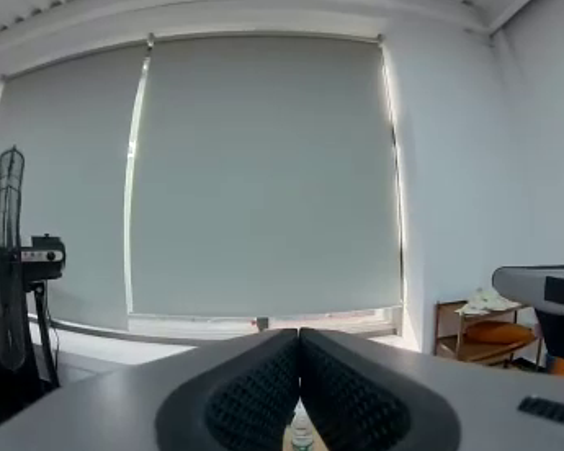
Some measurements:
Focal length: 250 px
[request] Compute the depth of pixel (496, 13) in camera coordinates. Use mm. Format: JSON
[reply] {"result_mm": 1394}
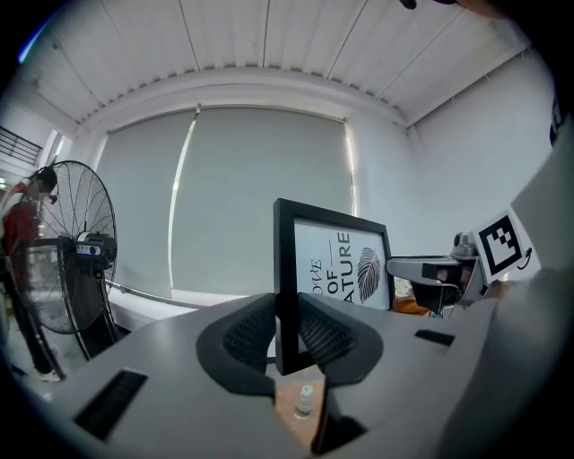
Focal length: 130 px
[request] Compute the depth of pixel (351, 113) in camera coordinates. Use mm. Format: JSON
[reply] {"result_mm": 1478}
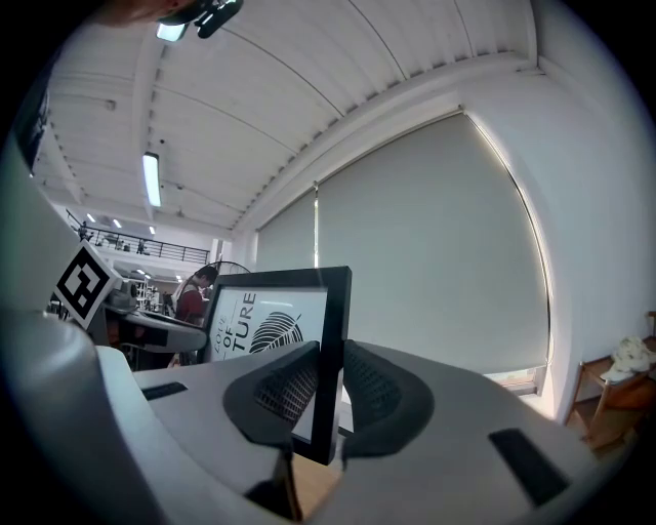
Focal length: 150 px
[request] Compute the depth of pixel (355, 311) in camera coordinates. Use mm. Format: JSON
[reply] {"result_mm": 1454}
